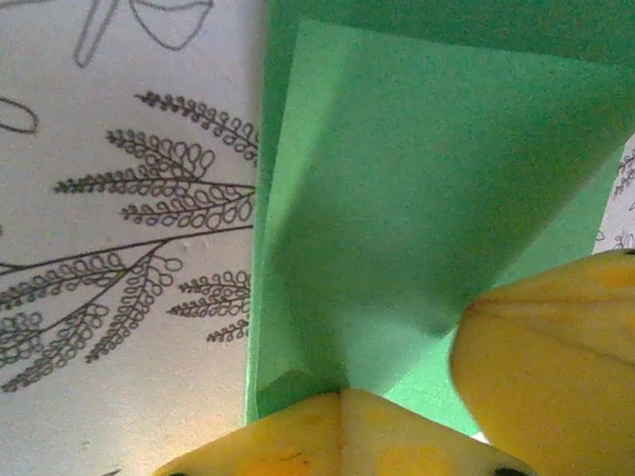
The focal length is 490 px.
pixel 478,239 depth (from camera): 90 millimetres.
range to pixel 165,290: 66 millimetres.
pixel 468,270 z-depth: 92 millimetres.
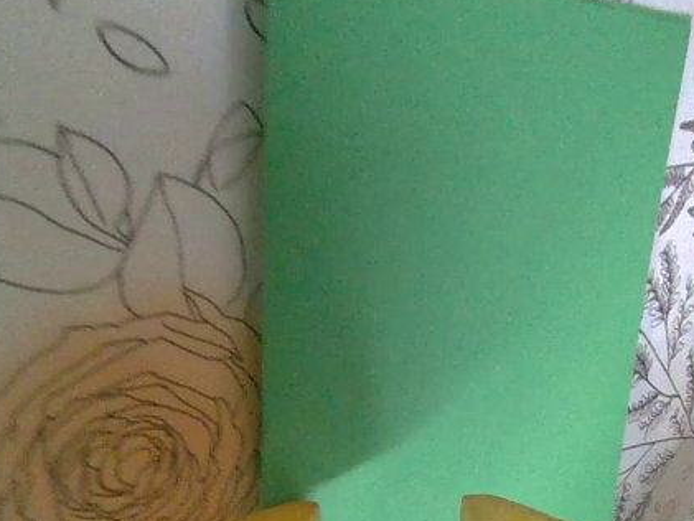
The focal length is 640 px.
pixel 264,373 depth (from camera): 86 millimetres.
range to pixel 617,455: 149 millimetres.
pixel 183,58 z-depth: 70 millimetres.
